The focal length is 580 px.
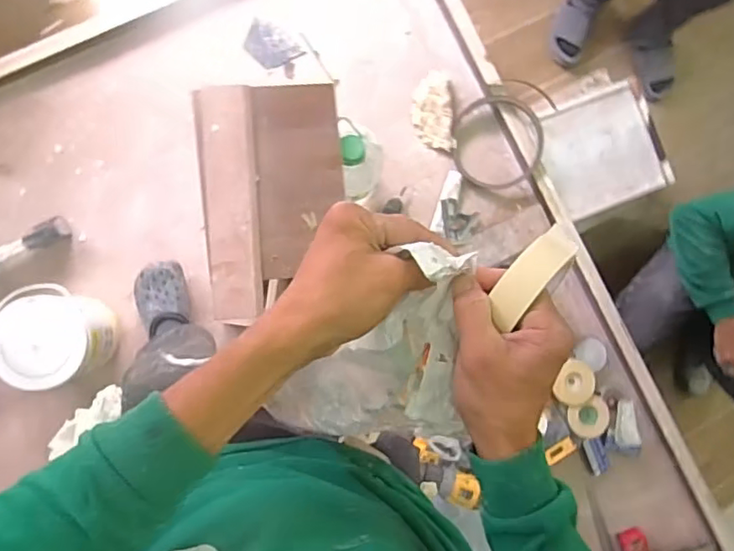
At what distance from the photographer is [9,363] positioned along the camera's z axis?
1128 millimetres

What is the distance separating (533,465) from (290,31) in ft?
4.177

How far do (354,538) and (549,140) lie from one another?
127.0 cm

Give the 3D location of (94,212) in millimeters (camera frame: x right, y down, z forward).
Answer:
(-619, -143, 1367)

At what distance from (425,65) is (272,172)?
0.579m

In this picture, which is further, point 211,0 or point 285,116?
point 211,0

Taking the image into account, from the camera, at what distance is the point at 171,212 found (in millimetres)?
1365

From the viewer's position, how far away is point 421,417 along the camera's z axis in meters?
0.388

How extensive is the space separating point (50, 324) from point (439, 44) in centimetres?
104.7

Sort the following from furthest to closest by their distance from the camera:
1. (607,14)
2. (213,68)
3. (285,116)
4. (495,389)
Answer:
(607,14) > (213,68) > (285,116) > (495,389)

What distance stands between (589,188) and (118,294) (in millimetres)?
1180

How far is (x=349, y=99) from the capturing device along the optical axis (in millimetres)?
1411

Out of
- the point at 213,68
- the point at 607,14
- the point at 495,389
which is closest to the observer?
the point at 495,389

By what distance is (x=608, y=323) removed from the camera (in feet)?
4.608

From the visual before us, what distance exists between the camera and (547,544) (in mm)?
352

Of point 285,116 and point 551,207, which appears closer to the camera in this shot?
point 285,116

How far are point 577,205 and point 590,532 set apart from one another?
0.838 m

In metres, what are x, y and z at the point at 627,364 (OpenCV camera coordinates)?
(0.645, 0.218, 1.401)

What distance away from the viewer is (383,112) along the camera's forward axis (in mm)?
1410

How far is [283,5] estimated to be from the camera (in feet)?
4.552

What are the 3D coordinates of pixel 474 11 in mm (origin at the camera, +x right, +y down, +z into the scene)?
(356, -870, 1910)

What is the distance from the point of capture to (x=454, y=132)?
1.390 meters

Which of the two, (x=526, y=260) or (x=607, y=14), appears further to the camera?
(x=607, y=14)
